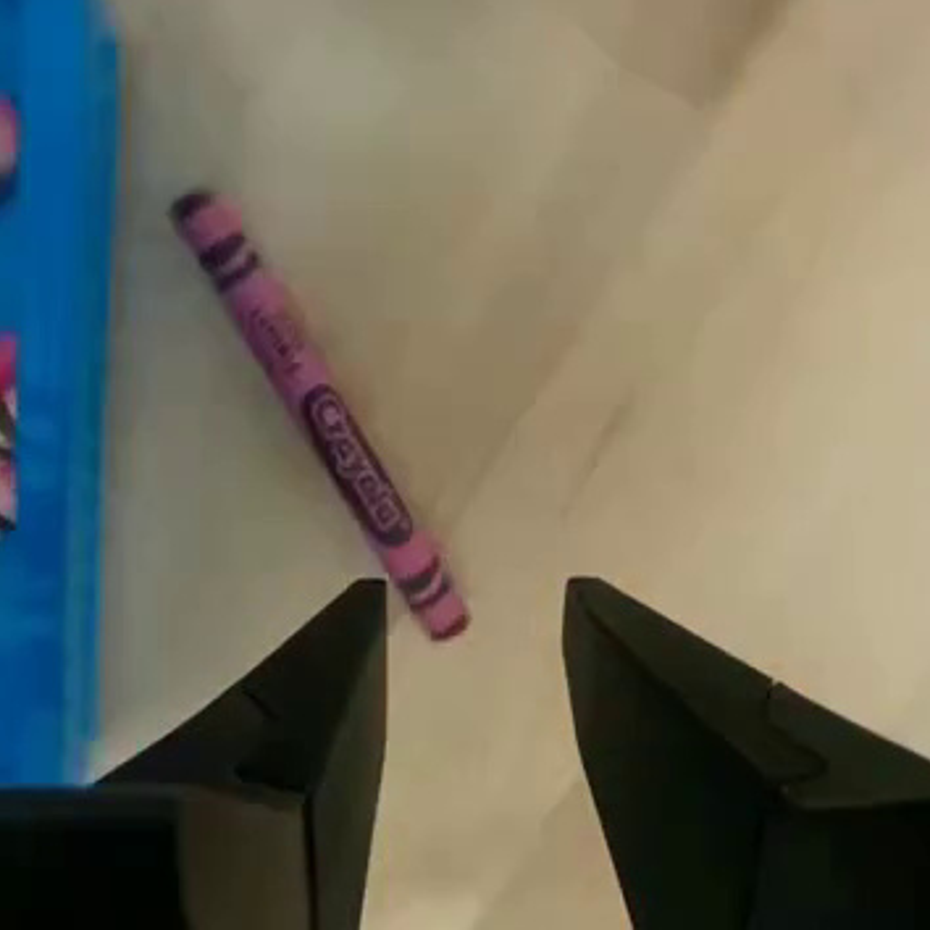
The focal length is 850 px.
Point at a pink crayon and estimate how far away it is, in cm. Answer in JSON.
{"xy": [208, 221], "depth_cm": 13.1}
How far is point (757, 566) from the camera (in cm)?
15.2
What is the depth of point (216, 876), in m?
0.039
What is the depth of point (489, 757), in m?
0.158
